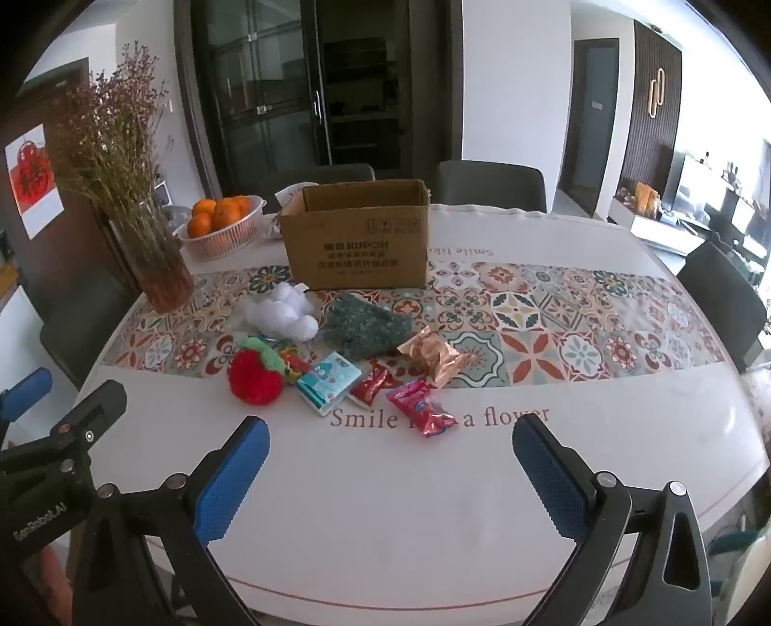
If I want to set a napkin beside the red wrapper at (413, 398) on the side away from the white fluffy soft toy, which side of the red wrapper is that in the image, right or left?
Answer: right
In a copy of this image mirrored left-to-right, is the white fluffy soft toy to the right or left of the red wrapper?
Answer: right
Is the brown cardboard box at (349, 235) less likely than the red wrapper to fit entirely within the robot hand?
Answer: yes
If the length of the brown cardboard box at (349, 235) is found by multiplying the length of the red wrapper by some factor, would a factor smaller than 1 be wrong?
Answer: yes
